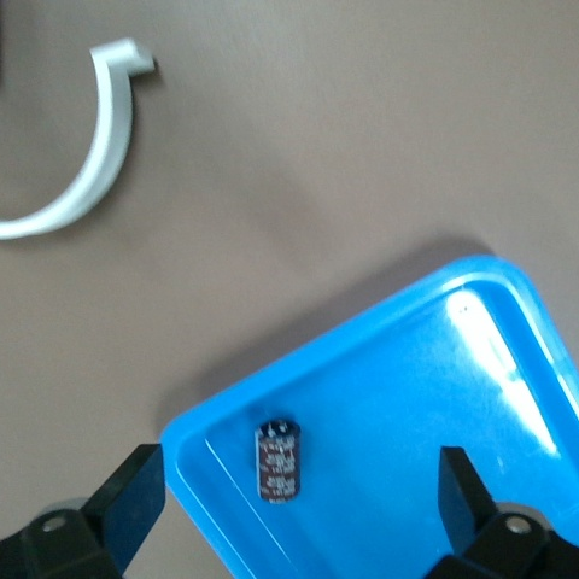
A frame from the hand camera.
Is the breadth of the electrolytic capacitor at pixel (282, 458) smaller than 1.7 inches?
yes

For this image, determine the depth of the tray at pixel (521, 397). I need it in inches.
12.4 inches

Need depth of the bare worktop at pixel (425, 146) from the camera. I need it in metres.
0.287 metres

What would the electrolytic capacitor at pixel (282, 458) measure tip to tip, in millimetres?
52 millimetres

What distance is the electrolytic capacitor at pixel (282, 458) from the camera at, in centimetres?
29.8 centimetres

